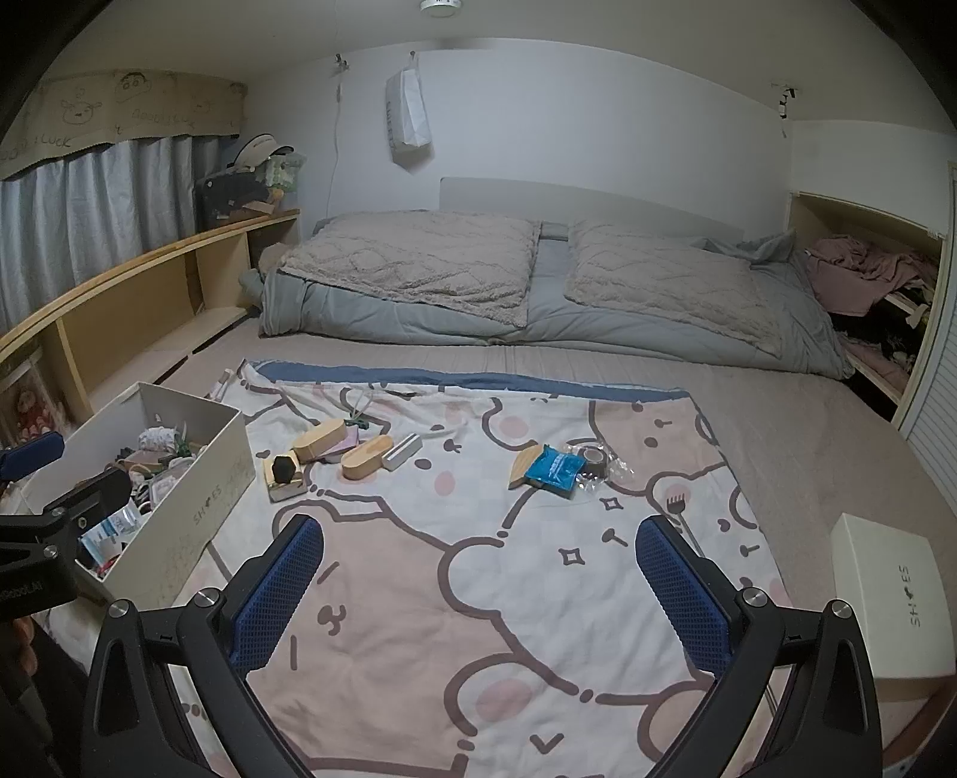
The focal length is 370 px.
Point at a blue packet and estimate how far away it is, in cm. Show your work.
Location: (556, 468)
Endpoints: (535, 461), (575, 476)
Size in pixels = √((575 − 535)² + (476 − 461)²) = 43 px
Actual size ≈ 5.9 cm
Depth = focal length × actual size / size in pixels = 370 × 5.9 / 43 = 50.8 cm
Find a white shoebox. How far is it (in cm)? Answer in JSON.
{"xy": [204, 508], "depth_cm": 34.7}
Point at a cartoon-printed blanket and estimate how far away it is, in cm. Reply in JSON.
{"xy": [473, 628], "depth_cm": 31.2}
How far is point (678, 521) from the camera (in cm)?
42.6
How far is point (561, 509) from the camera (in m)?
0.455
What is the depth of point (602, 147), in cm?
97.5
